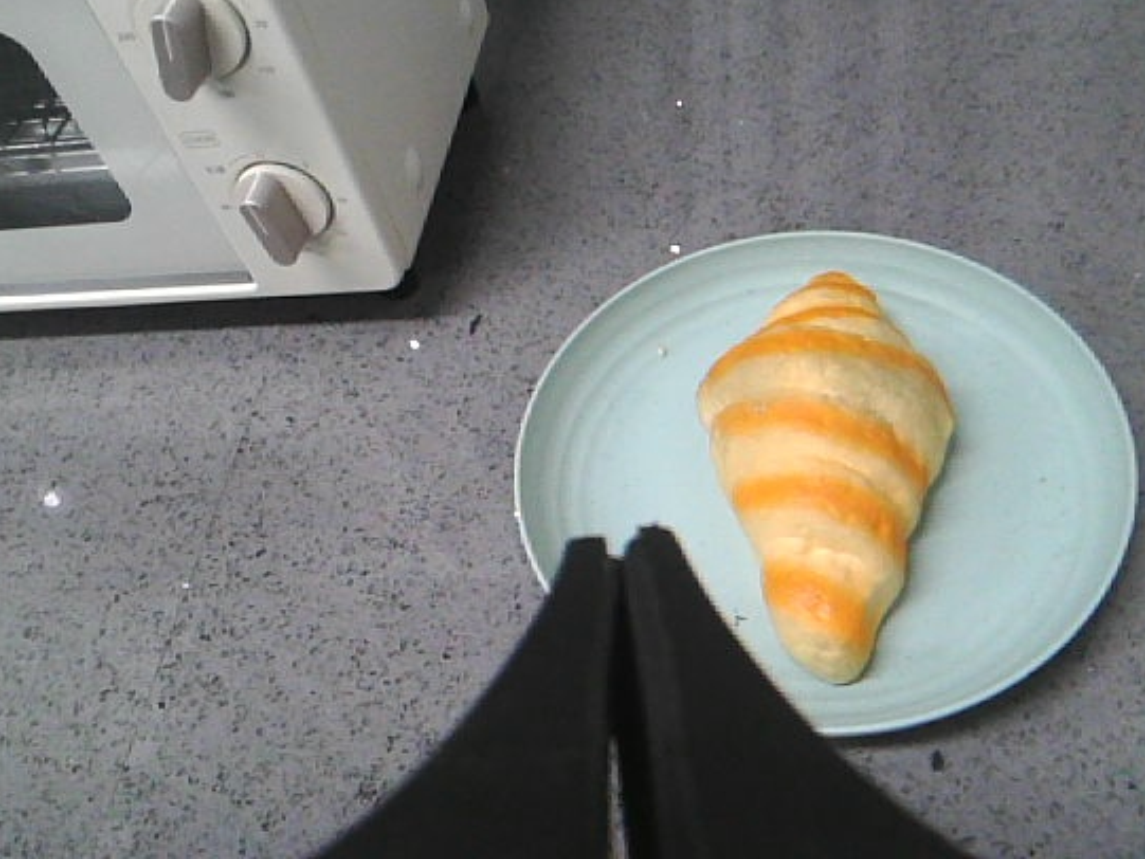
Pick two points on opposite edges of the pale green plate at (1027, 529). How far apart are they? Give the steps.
True size ≈ 19.7 cm
Opposite edges: (582, 326), (1098, 604)
Size in the image = √((1098 - 582)² + (604 - 326)²) = 586 px
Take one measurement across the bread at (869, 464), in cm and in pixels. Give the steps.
True size ≈ 7.5 cm
Opposite edges: (737, 514), (950, 434)
Size in the image = √((950 - 737)² + (514 - 434)²) = 228 px
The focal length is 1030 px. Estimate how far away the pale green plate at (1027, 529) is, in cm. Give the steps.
Distance = focal length × true size / size in the image = 1030 × 19.7 / 586 = 34.6 cm
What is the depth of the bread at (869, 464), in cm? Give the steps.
Distance = focal length × true size / size in the image = 1030 × 7.5 / 228 = 33.9 cm
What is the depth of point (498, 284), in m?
0.459
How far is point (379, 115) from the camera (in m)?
0.407
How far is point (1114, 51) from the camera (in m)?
0.497
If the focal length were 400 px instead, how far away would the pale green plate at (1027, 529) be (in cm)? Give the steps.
Distance = focal length × true size / size in the image = 400 × 19.7 / 586 = 13.4 cm
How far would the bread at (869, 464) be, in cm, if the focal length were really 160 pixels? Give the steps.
Distance = focal length × true size / size in the image = 160 × 7.5 / 228 = 5.3 cm
